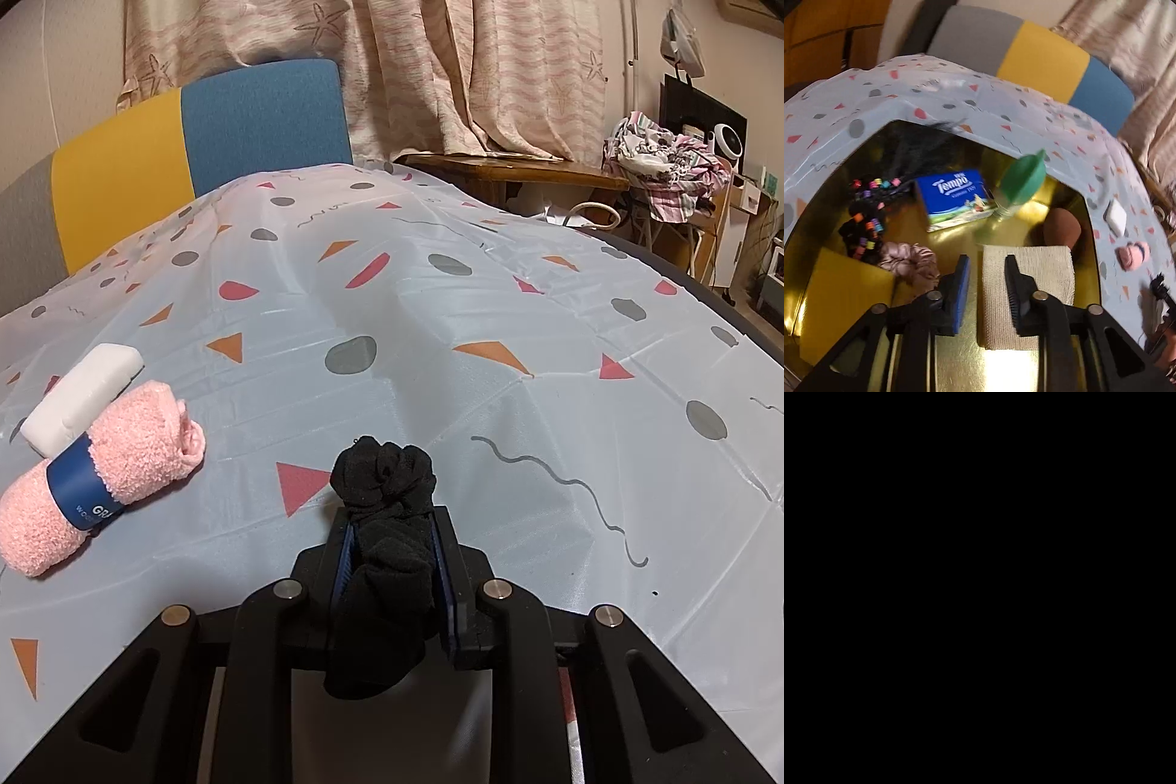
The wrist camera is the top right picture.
Along the viewing direction, how far away is the beige folded cloth near (x=1039, y=265) (m)?
The camera is 0.164m from the beige folded cloth near (x=1039, y=265).

So how far away from us is the yellow sponge near (x=846, y=289) in this picture (m)?
Roughly 0.095m.

Which one's nearer, the blue Tempo tissue pack near (x=955, y=199) or the pink towel near (x=1132, y=254)?
The blue Tempo tissue pack is nearer the lens.

